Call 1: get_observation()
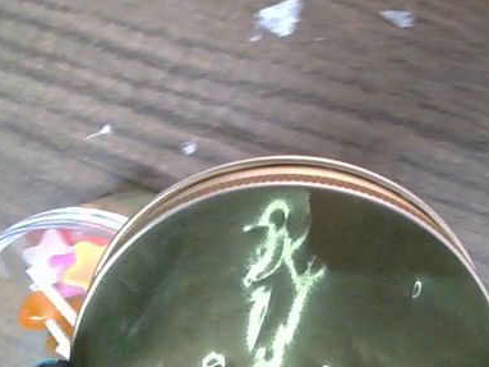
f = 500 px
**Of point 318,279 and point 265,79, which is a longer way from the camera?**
point 265,79

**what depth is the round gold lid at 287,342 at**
approximately 0.086 m

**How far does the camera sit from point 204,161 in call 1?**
approximately 0.195 m

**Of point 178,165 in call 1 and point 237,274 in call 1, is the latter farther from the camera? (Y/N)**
N

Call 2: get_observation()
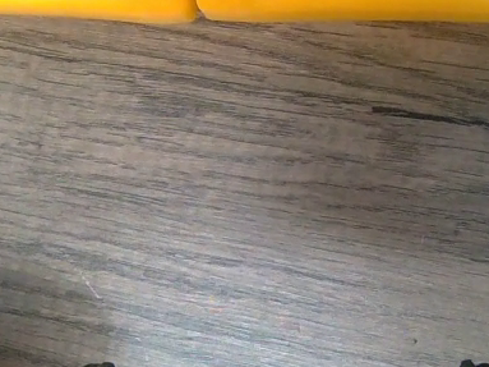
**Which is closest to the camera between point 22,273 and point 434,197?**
point 434,197

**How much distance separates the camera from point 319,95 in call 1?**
approximately 0.185 m

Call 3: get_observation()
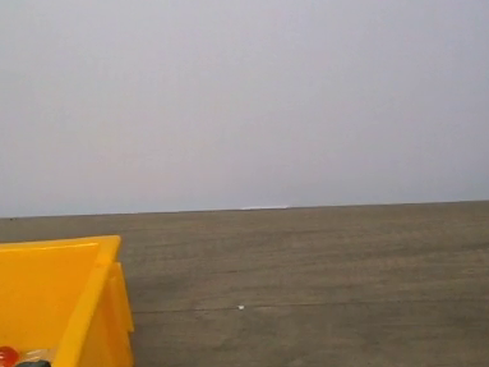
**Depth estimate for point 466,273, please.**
approximately 0.375 m

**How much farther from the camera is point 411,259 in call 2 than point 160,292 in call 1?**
0.060 m

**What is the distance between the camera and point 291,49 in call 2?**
approximately 0.152 m

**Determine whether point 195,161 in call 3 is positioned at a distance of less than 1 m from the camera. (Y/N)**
Y

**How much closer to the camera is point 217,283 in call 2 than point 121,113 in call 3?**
0.358 m

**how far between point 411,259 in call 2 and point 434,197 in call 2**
approximately 0.020 m

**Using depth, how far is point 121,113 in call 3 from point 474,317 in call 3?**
approximately 0.376 m

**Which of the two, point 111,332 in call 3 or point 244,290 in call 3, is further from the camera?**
point 244,290 in call 3

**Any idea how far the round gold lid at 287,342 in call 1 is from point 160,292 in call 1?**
approximately 0.024 m

